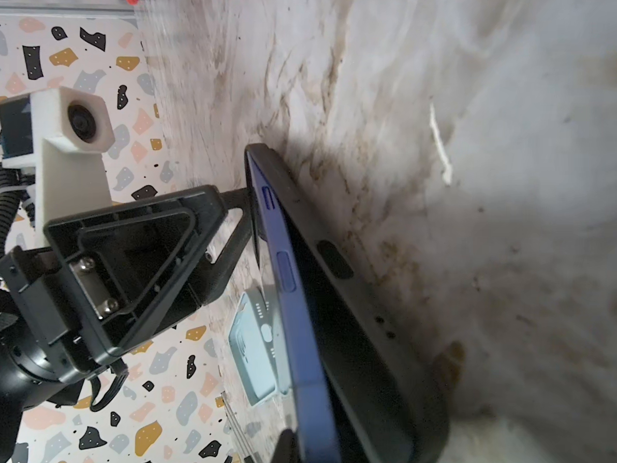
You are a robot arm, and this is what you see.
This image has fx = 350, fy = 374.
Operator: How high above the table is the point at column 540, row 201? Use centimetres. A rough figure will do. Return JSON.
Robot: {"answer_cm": 0}
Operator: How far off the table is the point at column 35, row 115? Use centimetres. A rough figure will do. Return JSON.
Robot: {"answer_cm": 10}
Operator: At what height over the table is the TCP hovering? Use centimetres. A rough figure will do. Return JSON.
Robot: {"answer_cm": 4}
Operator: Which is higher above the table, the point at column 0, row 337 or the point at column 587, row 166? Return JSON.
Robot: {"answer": "point at column 0, row 337"}
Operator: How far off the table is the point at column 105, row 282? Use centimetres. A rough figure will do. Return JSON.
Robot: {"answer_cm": 9}
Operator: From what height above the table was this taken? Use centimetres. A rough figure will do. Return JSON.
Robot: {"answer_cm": 7}
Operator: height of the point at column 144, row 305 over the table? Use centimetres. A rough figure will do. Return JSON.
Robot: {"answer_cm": 7}
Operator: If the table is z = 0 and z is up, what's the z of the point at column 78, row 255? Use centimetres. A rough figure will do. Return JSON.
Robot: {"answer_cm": 10}
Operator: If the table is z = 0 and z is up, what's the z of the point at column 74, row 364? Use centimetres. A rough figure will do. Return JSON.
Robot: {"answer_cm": 11}
